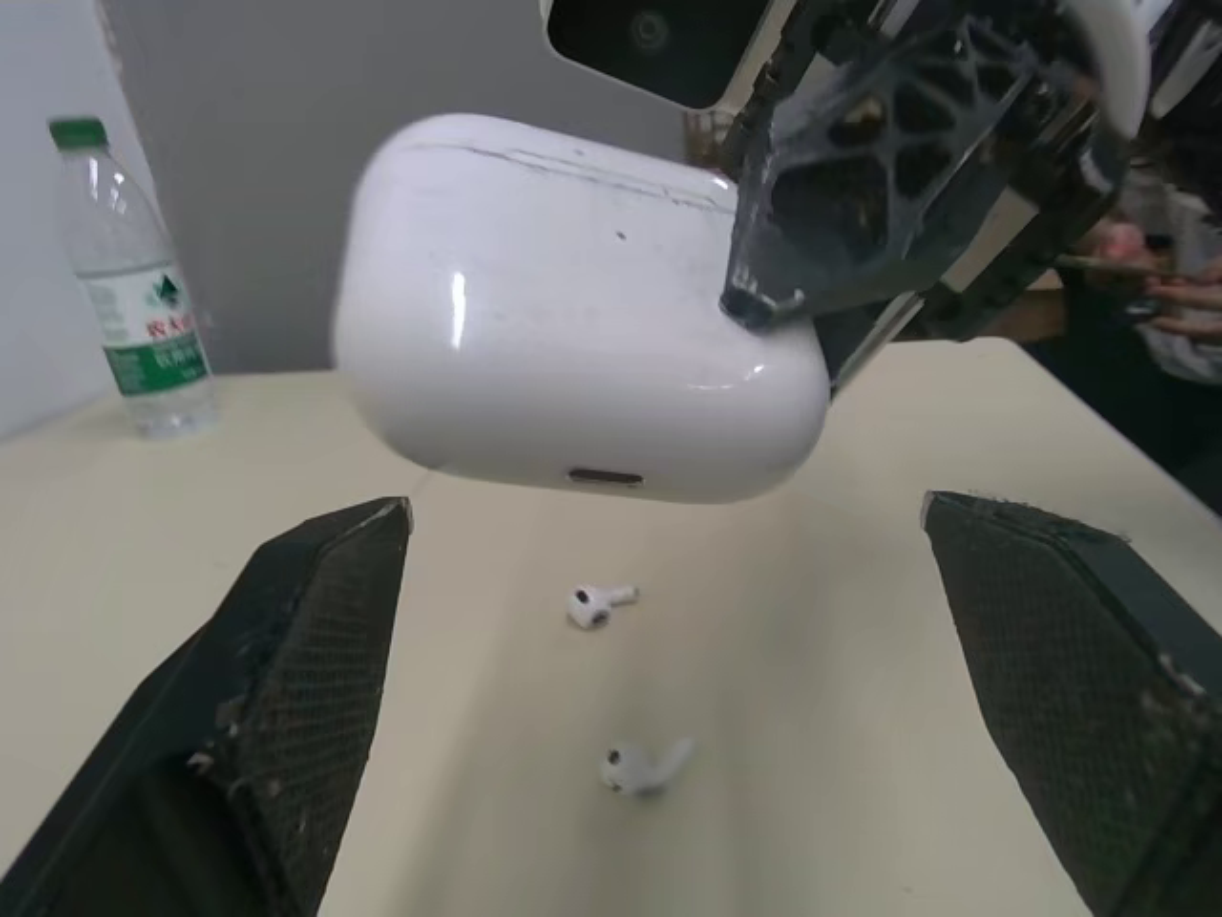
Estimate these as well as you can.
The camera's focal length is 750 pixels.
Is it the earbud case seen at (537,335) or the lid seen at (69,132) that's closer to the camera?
earbud case
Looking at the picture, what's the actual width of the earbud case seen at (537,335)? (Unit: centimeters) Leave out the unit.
5.8
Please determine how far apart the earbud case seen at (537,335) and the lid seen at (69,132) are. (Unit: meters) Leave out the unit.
0.630
